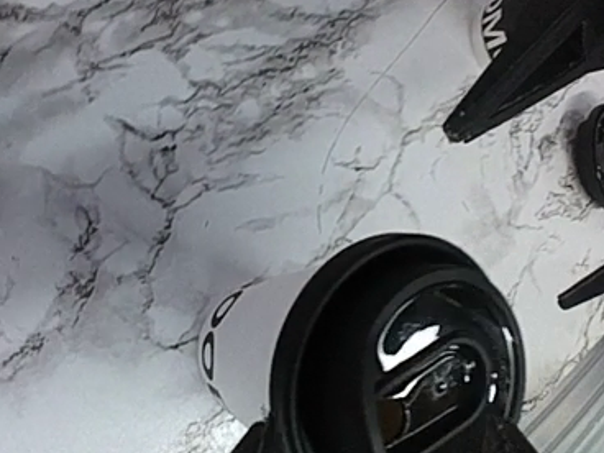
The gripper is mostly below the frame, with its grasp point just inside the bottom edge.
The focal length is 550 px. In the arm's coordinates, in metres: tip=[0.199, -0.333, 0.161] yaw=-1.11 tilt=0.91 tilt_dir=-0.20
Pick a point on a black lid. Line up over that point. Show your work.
Black lid: at (401, 402)
Where the gripper would land: (281, 411)
Gap right in the picture: about 0.031 m
Gap up in the picture: about -0.001 m
Picture right, in the arm's axes = (cos(yaw), sin(yaw)) = (cos(-1.11), sin(-1.11)) = (0.445, -0.896)
Picture up, in the arm's axes = (-sin(yaw), cos(yaw)) = (0.896, 0.445)
Move = gap right * picture right + gap up * picture up = 0.031 * (0.445, -0.896) + (-0.001) * (0.896, 0.445) = (0.013, -0.028) m
Goal = tip + move = (0.199, -0.333) + (0.013, -0.028) = (0.212, -0.361) m
Length of the move = sqrt(0.013^2 + (-0.028)^2) = 0.031 m
Lined up to begin with (within 0.02 m)? 0.031 >= 0.02, so no
